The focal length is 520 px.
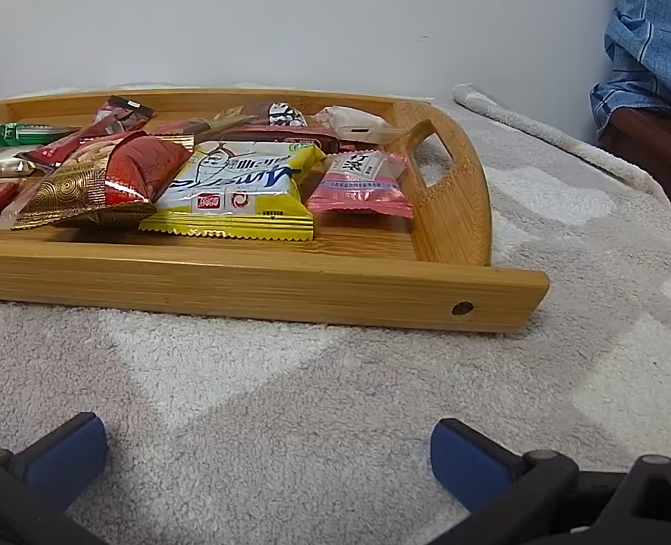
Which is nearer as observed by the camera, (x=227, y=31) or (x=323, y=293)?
(x=323, y=293)

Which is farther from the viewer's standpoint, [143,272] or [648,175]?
[648,175]

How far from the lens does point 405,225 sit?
0.25 meters

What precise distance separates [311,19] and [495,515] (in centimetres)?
66.2

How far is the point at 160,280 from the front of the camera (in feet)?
0.58

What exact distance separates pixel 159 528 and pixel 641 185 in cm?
44.0

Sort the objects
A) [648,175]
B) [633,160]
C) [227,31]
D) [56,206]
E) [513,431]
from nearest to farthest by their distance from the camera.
[513,431]
[56,206]
[648,175]
[633,160]
[227,31]

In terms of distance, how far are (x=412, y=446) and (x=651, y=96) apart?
64.3 cm

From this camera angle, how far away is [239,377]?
172 mm

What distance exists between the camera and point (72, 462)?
0.10 meters

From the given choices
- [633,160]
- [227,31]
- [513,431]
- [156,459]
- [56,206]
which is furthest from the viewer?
[227,31]

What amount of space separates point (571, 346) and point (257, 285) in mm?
129

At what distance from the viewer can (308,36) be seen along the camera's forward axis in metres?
0.63

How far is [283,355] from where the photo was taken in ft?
0.59

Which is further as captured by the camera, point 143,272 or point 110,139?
point 110,139

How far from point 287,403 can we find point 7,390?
9.9cm

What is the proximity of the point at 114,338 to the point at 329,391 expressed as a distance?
0.268 feet

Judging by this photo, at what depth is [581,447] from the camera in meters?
0.16

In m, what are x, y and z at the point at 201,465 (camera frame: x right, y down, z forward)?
(-0.038, 0.057, 0.142)

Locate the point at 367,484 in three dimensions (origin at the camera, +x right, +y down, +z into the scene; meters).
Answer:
(0.010, 0.061, 0.143)

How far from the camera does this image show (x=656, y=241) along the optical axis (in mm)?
296

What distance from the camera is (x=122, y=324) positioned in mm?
185

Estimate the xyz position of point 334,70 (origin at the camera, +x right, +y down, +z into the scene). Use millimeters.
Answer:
(3, -268, 659)
